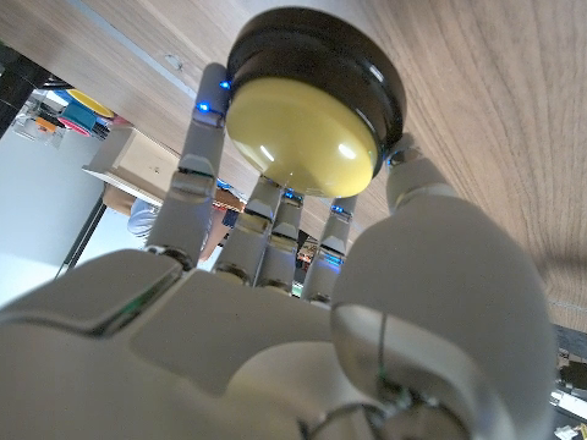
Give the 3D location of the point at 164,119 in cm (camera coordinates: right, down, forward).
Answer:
(-18.8, -13.8, 43.0)

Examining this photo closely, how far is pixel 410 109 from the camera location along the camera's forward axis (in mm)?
194

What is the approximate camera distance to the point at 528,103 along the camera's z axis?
149mm

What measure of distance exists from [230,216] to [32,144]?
57.05 inches

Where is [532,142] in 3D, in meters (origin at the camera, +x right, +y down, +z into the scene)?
(0.166, -0.050, 0.171)

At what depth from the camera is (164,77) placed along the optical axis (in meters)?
0.315

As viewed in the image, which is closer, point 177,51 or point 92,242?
point 177,51

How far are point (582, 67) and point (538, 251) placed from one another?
0.867ft

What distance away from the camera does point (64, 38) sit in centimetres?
33.4

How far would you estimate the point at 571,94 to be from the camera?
0.437ft

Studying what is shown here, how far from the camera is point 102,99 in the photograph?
1.543 ft

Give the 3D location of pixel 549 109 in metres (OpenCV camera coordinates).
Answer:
(0.152, -0.061, 0.145)

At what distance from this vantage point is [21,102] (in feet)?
1.588

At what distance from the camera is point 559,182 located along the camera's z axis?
19.1 cm

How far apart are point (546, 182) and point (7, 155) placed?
239.8cm

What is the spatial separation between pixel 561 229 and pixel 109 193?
1.861 metres

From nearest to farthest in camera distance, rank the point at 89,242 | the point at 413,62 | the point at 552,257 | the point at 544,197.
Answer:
the point at 413,62 → the point at 544,197 → the point at 552,257 → the point at 89,242

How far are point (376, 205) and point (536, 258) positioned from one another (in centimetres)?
21.8

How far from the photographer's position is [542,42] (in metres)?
0.119

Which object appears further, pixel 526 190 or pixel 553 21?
pixel 526 190

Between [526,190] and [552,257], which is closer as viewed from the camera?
[526,190]

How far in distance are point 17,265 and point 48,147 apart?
0.671 m

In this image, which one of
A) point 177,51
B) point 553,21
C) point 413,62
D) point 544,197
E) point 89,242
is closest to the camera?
point 553,21
